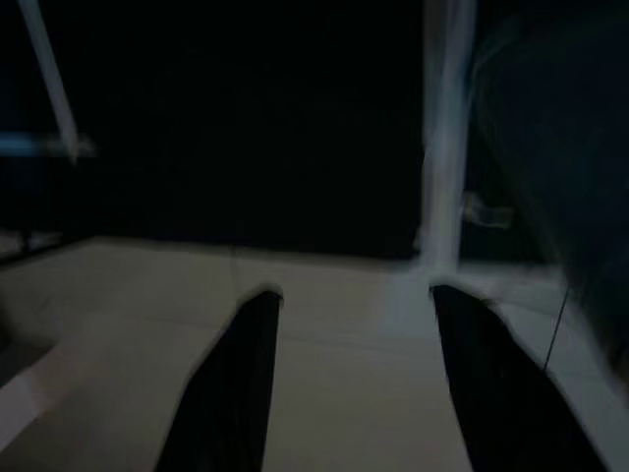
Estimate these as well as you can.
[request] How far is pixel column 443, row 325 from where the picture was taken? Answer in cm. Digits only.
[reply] 9.6
